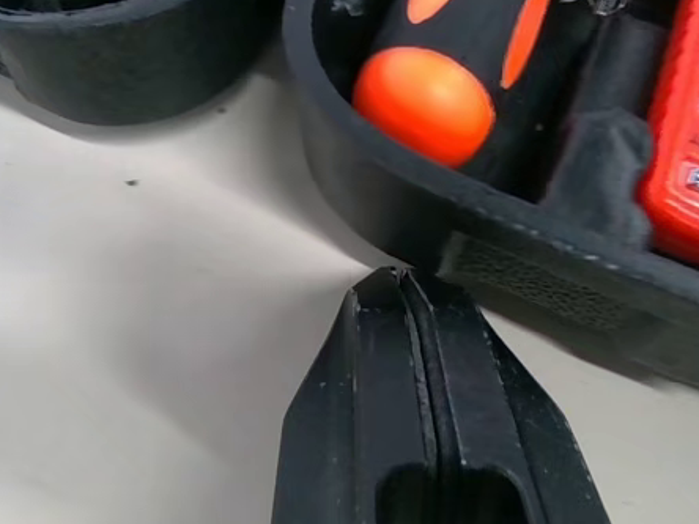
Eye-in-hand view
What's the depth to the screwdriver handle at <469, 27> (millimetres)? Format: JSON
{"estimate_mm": 88}
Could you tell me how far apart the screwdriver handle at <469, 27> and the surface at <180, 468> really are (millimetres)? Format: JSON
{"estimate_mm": 75}
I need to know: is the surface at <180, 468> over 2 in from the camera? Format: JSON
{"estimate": true}
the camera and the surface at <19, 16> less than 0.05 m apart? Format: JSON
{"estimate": false}
